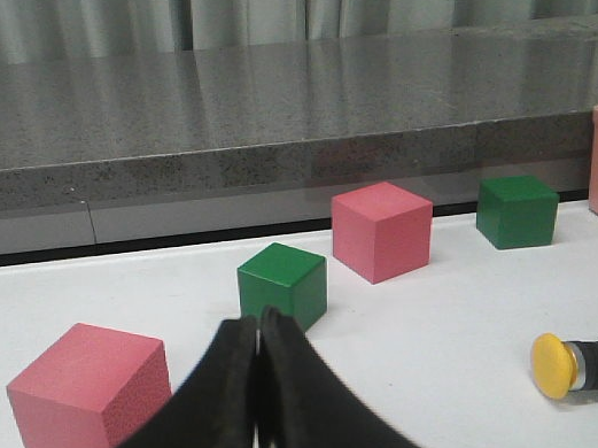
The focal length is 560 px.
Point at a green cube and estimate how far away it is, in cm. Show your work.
Pixel: (517, 206)
Edges: (517, 176), (517, 247)
Size in pixels = 247 - 176 = 71 px
Physical size: about 6.5 cm
Distance = focal length * physical size / size in pixels = 560 * 6.5 / 71 = 51.3 cm
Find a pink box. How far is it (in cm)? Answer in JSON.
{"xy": [93, 387], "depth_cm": 29.6}
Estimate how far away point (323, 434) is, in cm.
7.0
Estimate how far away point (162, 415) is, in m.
0.076
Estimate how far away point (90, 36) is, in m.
1.017
